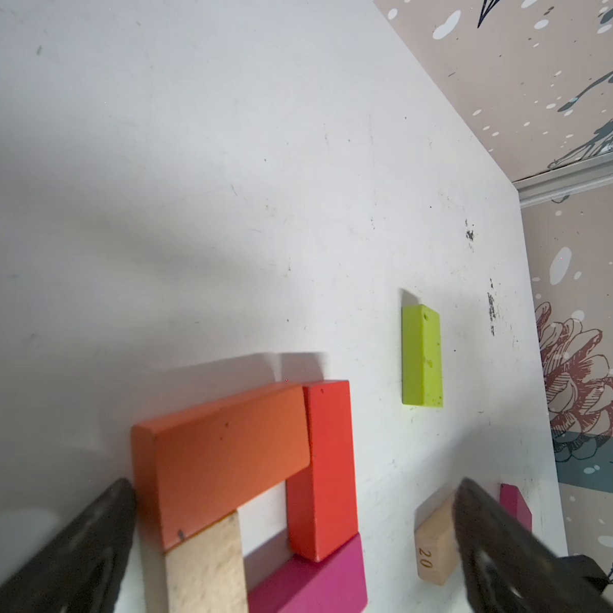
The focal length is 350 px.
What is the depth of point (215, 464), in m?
0.102
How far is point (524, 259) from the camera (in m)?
0.596
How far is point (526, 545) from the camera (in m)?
0.070
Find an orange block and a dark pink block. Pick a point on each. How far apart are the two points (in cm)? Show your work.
Orange block: pixel (212, 454), depth ≈ 10.2 cm
Dark pink block: pixel (325, 586), depth ≈ 13.0 cm
Difference in the image plane ≈ 6.8 cm
Depth difference = 13.0 - 10.2 = 2.8 cm
Straight-line distance = √(difference in the image plane² + depth difference²) = √(6.8² + 2.8²) = 7.4 cm
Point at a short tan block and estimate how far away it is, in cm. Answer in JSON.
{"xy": [437, 554], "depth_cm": 20.2}
